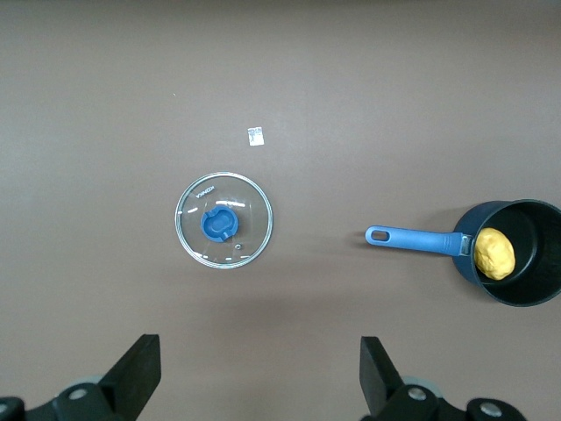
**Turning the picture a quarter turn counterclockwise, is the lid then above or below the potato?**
below

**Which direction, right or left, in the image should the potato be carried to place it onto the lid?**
left

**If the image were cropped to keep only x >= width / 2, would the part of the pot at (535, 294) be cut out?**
no

